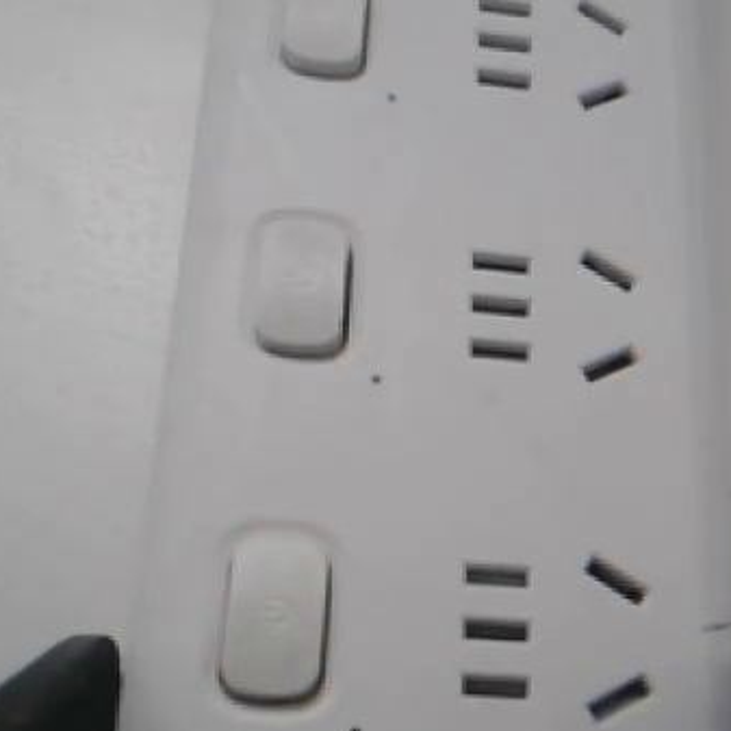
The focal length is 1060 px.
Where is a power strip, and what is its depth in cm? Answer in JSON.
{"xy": [434, 710], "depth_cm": 11.4}
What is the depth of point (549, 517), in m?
0.123
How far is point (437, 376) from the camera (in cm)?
12.7
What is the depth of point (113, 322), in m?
0.161
